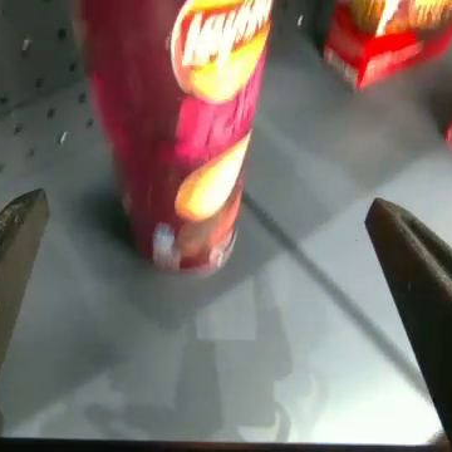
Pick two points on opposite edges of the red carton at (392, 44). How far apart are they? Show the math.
Real size ≈ 9.6 cm
Edge pixels: (325, 44), (448, 44)
Size in the image = 448 − 325 = 123 px
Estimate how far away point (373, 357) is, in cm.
21.9
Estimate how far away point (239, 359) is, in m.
0.224
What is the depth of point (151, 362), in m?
0.226
